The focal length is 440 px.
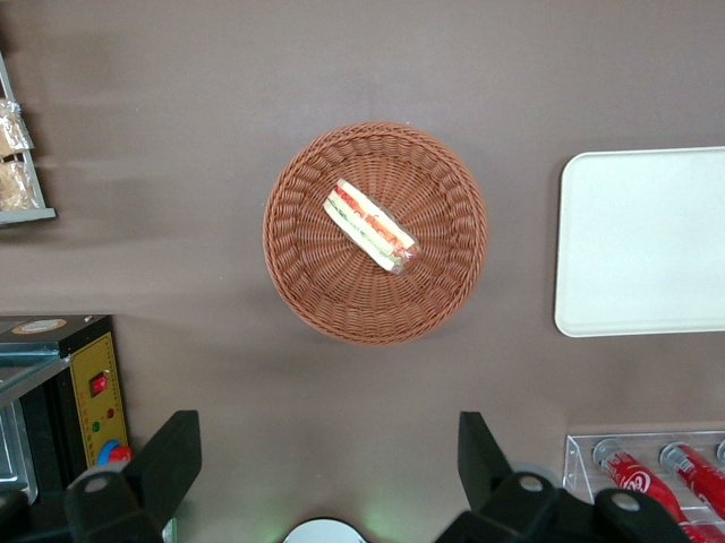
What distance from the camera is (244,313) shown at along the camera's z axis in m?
0.652

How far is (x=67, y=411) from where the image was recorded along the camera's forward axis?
0.545 metres

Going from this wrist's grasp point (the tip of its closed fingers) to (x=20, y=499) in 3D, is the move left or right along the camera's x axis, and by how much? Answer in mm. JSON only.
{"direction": "left", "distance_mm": 72}

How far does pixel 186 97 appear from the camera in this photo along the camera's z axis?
58.6 cm

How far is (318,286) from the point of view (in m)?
0.628

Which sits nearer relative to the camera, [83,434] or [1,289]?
[83,434]

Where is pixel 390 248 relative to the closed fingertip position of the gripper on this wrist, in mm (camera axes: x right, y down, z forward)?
(40, -86, 342)

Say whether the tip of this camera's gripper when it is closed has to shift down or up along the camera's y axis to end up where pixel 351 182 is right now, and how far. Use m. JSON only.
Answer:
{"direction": "up", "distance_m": 0.180}

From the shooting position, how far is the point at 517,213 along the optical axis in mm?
618

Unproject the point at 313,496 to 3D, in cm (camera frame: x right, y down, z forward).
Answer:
(-8.6, 36.0, 72.0)

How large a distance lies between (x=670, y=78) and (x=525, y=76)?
192 millimetres

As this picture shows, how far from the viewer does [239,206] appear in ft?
2.026

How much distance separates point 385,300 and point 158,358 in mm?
359

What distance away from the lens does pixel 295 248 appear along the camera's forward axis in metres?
0.612

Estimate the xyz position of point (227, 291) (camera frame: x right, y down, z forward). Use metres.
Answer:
(-0.203, 0.020, 0.645)

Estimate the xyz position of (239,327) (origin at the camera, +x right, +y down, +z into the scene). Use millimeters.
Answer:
(-189, 75, 657)

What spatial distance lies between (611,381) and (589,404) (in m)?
0.048

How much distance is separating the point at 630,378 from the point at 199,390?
2.183ft

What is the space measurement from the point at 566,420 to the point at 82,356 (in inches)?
27.94

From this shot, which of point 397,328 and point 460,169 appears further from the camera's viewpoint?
point 397,328

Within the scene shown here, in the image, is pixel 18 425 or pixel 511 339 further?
pixel 511 339

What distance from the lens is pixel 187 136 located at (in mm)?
597

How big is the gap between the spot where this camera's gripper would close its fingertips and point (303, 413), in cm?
55.5

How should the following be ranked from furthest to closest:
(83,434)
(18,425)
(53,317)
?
(53,317)
(83,434)
(18,425)

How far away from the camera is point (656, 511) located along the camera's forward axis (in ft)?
0.305

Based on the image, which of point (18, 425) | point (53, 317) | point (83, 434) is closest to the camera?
point (18, 425)

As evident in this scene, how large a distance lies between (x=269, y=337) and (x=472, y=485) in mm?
563
